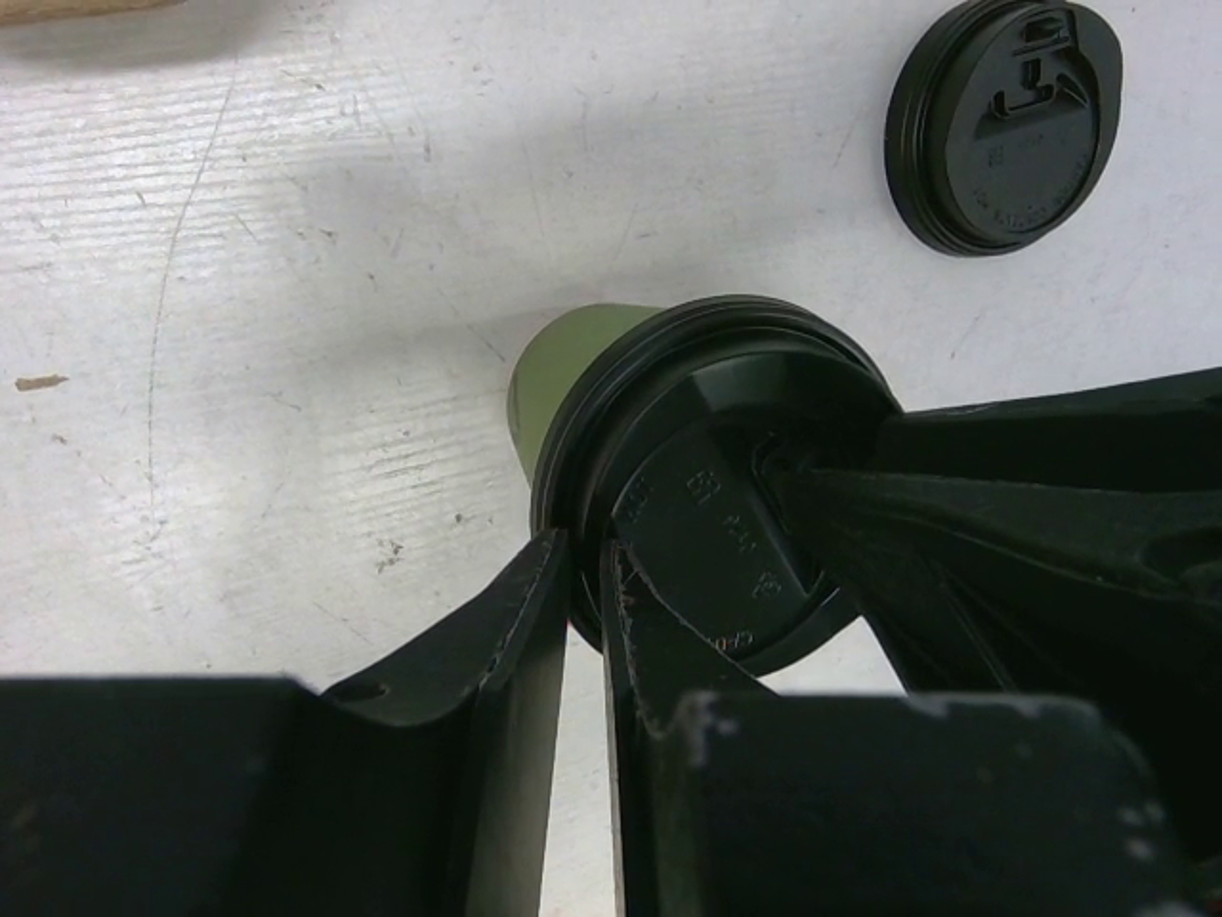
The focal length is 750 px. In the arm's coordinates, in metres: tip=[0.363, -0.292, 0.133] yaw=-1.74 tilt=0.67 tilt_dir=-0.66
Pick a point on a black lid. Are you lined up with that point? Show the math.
Black lid: pixel (1003, 119)
Spot straight below the gripper: (577, 548)
Gap right in the picture ≈ 0.185 m
Gap up in the picture ≈ 0.100 m
Picture right, in the arm's axes = (cos(yaw), sin(yaw)) = (cos(-1.74), sin(-1.74)) = (-0.168, -0.986)
Picture up, in the arm's axes = (-sin(yaw), cos(yaw)) = (0.986, -0.168)
Move = gap right × picture right + gap up × picture up = 0.185 × (-0.168, -0.986) + 0.100 × (0.986, -0.168) = (0.068, -0.199) m
Goal = tip + move = (0.363, -0.292) + (0.068, -0.199) = (0.431, -0.491) m
Length of the move = √(0.068² + (-0.199)²) = 0.210 m
Lined up (within 0.02 m)? 0.210 ≥ 0.02, so no
